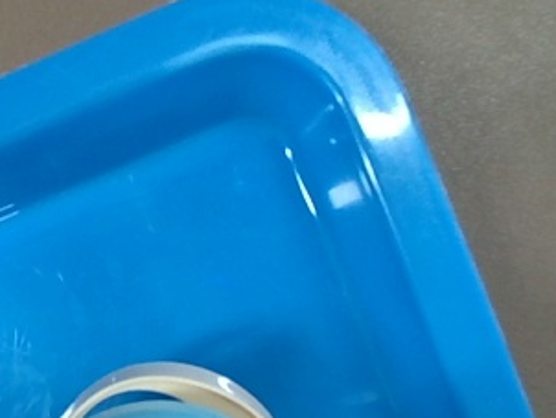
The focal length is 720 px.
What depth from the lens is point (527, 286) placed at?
0.623ft

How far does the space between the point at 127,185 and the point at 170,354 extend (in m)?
0.046

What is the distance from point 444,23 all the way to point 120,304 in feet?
0.362

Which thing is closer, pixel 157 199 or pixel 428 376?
pixel 428 376

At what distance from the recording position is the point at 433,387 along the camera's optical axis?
0.163 metres

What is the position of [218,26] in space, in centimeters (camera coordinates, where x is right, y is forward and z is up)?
(-1.3, 15.7, 3.9)

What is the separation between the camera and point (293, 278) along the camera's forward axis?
185 mm

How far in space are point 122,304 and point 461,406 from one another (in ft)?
0.285

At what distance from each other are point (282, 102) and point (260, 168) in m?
0.019

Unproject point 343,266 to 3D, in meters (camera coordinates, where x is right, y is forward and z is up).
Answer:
(0.016, 0.185, -0.015)

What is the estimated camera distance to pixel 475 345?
0.156 metres

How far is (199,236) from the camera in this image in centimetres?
18.5

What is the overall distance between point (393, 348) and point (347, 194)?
0.131ft

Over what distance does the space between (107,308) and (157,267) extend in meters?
0.017

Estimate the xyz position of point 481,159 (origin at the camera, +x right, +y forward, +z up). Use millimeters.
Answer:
(52, 191, 12)

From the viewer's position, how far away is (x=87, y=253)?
7.20 inches

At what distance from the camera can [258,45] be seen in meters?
0.158

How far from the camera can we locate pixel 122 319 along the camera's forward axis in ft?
0.598

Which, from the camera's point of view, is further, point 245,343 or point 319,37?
point 245,343

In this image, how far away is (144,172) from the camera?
0.185 m

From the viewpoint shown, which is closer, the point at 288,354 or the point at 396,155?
the point at 396,155
